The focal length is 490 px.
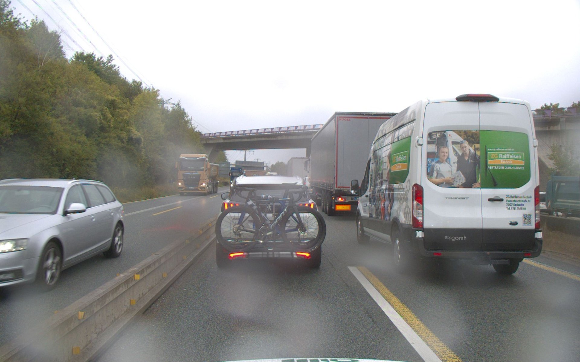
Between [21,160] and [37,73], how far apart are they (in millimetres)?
8093

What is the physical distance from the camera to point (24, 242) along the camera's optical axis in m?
7.12

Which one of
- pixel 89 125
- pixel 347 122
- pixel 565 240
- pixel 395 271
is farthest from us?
pixel 89 125

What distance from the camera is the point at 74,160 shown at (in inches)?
1174

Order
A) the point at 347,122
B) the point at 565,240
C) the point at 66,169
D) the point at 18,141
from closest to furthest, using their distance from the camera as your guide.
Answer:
the point at 565,240 → the point at 347,122 → the point at 18,141 → the point at 66,169

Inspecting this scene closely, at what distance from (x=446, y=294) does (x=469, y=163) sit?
1834 millimetres

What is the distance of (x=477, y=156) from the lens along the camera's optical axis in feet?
23.6

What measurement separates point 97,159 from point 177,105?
34.8 m

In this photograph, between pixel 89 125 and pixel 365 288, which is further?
pixel 89 125

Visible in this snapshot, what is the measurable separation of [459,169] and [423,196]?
645 mm

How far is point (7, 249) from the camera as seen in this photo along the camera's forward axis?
6.99 meters

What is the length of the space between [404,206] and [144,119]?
160 ft

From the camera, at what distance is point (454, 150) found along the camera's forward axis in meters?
7.15

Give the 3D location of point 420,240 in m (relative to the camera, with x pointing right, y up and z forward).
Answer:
(1.83, -0.87, 7.11)

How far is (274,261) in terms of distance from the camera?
7078mm

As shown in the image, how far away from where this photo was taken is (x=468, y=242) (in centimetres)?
702

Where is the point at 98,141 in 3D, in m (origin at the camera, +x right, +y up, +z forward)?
(-14.63, 2.61, 36.26)

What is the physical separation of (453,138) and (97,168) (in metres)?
29.5

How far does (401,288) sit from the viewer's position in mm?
7112

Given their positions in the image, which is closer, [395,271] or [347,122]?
[395,271]

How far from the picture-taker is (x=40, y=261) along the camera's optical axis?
7.09 meters

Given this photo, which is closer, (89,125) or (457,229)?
(457,229)

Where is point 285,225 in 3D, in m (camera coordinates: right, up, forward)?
(-0.14, -0.67, 7.25)
